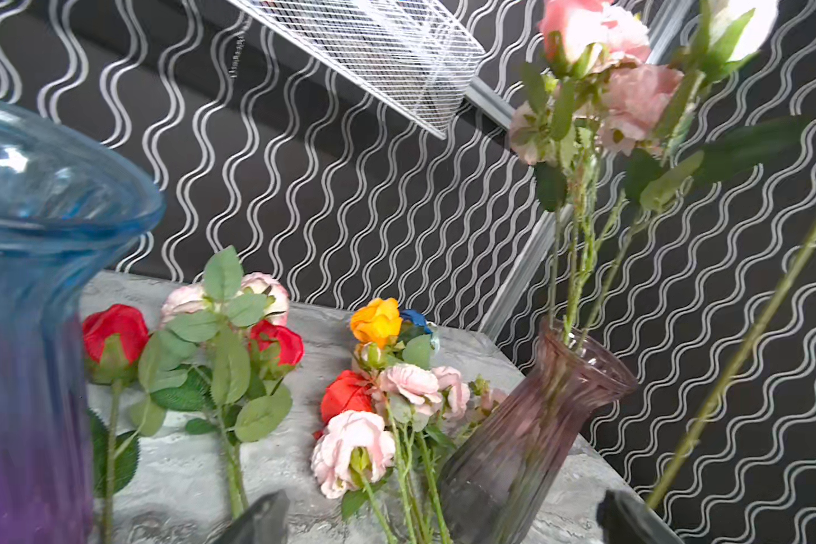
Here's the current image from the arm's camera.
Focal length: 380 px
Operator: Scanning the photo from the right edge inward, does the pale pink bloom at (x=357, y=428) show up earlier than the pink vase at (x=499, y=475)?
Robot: No.
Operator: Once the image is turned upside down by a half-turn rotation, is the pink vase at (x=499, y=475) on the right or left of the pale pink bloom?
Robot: Left.
